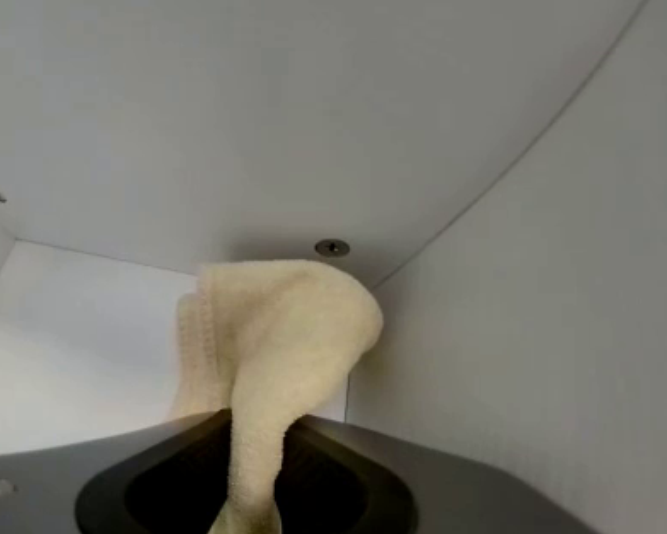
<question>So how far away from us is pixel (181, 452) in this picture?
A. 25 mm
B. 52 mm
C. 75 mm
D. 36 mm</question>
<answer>B</answer>
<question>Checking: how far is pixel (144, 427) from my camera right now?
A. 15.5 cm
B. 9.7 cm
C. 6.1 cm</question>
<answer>B</answer>
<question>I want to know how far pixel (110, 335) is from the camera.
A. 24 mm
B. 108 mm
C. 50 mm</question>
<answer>B</answer>
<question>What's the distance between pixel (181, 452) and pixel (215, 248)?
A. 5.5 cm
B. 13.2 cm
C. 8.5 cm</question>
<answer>C</answer>
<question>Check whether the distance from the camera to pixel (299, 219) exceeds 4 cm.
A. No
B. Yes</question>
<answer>B</answer>
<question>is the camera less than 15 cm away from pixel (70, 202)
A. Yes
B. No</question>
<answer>A</answer>
